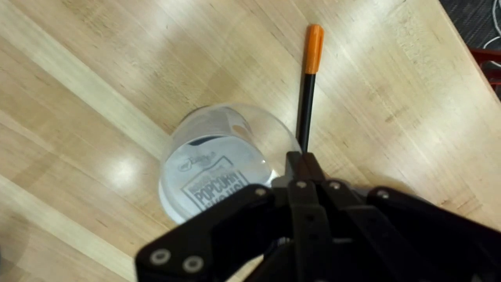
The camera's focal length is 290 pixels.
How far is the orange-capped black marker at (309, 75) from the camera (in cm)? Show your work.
Real size ≈ 10.9 cm
Endpoints: (299, 145), (317, 24)
Size in pixels = √((317 - 299)² + (145 - 24)²) = 122 px
Depth = focal length · real size / size in pixels = 290 · 10.9 / 122 = 25.9 cm
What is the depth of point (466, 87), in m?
0.291
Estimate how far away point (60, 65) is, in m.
0.237
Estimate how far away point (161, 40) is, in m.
0.240
